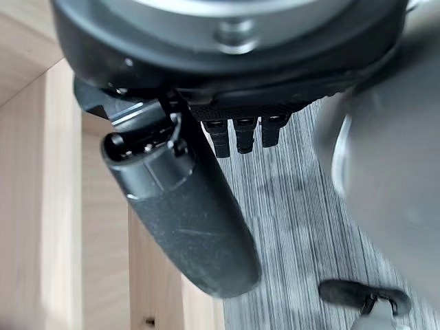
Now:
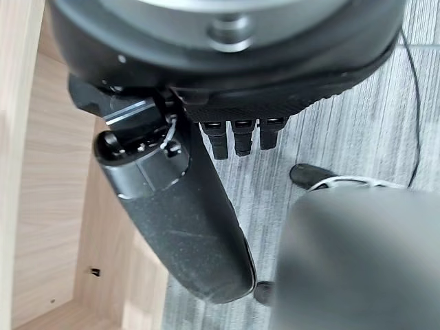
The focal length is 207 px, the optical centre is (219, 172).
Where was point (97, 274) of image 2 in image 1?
[153, 325]
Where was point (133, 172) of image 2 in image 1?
moved
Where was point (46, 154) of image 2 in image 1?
[90, 210]
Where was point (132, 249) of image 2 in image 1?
[182, 287]
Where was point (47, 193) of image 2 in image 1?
[95, 247]
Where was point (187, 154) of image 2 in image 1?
on the gripper
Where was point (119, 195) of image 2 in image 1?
on the gripper
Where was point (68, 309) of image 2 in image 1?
out of view
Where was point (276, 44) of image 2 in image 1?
on the gripper
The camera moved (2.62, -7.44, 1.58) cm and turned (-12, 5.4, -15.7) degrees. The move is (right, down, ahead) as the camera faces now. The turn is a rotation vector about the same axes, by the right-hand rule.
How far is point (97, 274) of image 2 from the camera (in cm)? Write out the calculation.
Same point in image 1: (153, 325)
Lens distortion: small
Without the rotation = (153, 325) rotated by (12, -5.4, 15.7) degrees = (109, 248)
Parallax in y = 248 - 274 = -26 px
Pixels from centre = 248 - 172 = 76 px
Depth = (focal length × move down - pixels from centre × move ahead) / parallax = (207 × (-7.44) - 76 × 1.58) / (-26) = (-1540.08 - 120.08) / (-26) = -1660.16 / (-26) = 63.9 cm
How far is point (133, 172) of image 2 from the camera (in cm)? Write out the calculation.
Same point in image 1: it moved, so can't triangulate
Estimated depth ≈ 6.1 cm
